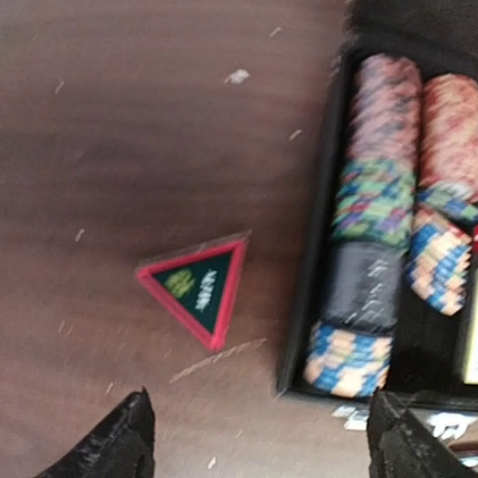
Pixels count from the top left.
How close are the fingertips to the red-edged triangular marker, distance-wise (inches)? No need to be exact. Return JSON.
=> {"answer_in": 5}
